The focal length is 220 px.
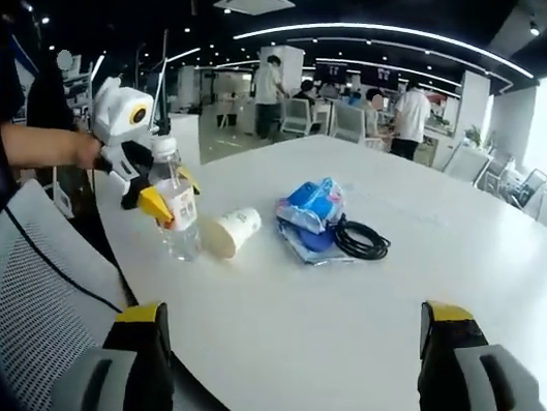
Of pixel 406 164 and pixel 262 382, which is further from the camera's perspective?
pixel 406 164

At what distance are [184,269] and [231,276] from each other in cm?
7.8

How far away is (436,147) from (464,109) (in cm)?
261.5

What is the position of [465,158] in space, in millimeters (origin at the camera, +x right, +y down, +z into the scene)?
(1366, -354, 1094)

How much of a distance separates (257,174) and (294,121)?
8.587ft

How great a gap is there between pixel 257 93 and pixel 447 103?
4336 mm

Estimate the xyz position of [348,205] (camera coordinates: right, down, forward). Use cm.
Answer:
(18.4, -0.1, 51.4)

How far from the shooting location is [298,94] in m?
2.863

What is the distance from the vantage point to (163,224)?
9.88 inches

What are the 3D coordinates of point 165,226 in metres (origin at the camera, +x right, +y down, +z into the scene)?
(-0.137, 0.025, 0.253)

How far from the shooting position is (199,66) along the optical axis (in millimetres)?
4615

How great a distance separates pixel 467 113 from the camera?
3.110m

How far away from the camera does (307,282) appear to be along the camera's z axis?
308 mm

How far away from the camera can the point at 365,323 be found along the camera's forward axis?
0.239 m

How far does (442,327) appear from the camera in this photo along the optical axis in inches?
2.48

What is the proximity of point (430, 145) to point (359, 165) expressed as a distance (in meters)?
2.548

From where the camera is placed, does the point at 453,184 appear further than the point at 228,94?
No

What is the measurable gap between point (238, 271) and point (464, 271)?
437mm

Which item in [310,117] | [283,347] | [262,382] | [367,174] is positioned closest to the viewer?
[262,382]

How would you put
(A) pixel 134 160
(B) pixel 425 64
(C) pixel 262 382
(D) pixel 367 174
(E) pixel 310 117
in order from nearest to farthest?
(C) pixel 262 382 → (A) pixel 134 160 → (D) pixel 367 174 → (E) pixel 310 117 → (B) pixel 425 64

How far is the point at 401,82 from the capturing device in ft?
8.194

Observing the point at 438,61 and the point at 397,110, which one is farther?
the point at 438,61

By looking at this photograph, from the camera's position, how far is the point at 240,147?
3467 mm
